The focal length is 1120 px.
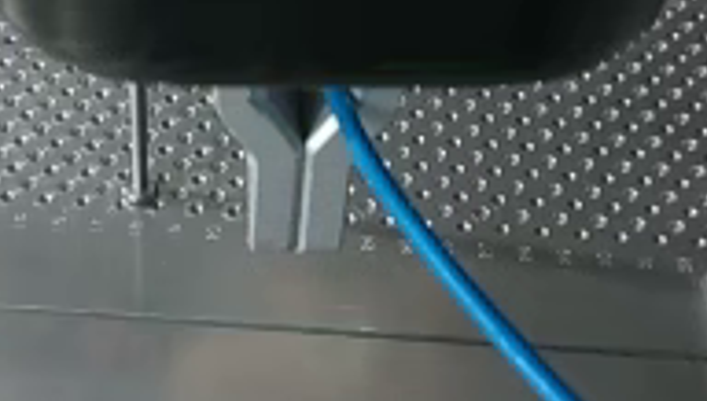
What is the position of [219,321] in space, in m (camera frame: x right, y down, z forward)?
(-0.065, 0.059, 0.540)

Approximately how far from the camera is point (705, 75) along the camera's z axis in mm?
698

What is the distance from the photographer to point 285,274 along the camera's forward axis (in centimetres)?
56.4

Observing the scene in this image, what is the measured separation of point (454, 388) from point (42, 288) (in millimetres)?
203

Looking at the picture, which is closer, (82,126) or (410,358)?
(410,358)

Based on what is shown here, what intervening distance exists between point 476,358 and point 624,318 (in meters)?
0.08

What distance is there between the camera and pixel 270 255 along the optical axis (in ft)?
1.87

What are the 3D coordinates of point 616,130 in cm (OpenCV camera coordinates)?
(14.8, -4.0, 66.0)

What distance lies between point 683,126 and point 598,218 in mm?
94

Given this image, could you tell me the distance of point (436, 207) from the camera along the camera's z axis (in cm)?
60.4

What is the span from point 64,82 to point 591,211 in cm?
30.0

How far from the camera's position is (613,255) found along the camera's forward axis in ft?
1.96

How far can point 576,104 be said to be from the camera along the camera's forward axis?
0.67 metres

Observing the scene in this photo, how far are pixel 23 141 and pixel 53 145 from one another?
0.02 metres

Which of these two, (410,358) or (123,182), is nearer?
(410,358)

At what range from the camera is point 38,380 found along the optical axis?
19.89 inches

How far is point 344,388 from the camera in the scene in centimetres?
52.6

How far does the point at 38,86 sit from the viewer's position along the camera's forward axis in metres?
0.62

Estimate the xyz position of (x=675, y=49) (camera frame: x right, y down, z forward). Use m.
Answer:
(0.194, -0.092, 0.710)

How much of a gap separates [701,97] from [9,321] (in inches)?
16.39
